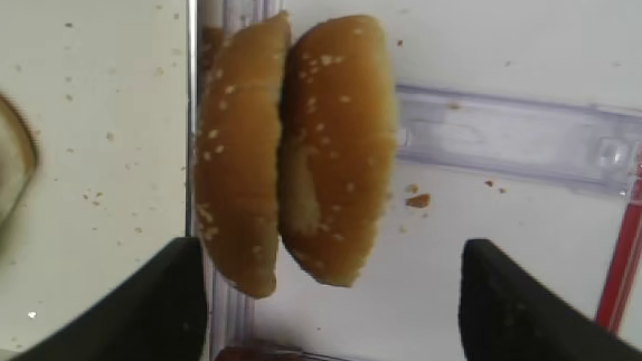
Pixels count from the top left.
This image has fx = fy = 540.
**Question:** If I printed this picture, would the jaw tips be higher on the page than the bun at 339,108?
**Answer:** No.

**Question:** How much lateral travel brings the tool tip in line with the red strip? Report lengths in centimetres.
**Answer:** About 12.3cm right, I think.

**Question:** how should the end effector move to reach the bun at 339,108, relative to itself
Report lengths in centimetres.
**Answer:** Head 0.2cm right, 2.5cm up and 4.3cm forward.

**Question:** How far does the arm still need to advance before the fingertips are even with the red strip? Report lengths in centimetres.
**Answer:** Looks like 9.9cm.

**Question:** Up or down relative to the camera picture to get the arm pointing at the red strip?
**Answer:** Camera frame says down.

